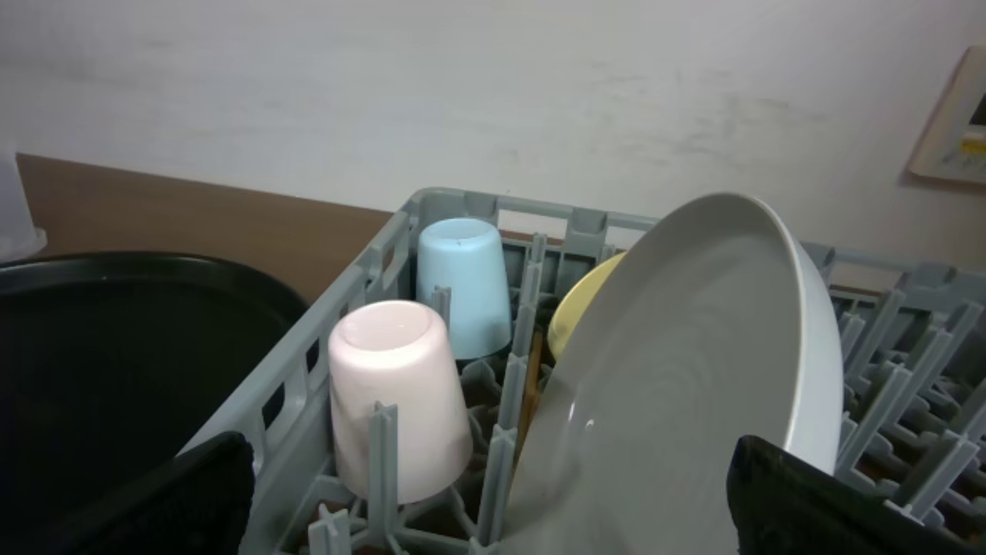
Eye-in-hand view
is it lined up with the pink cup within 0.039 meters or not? no
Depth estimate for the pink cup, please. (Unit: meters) ~0.228 meters
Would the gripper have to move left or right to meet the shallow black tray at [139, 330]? left
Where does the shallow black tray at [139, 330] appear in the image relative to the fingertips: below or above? above
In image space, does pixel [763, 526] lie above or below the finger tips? below
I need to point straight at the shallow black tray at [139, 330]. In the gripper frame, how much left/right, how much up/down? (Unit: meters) left 0.274 meters and down 0.128 meters
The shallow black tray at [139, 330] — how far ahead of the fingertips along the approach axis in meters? ~0.259 meters
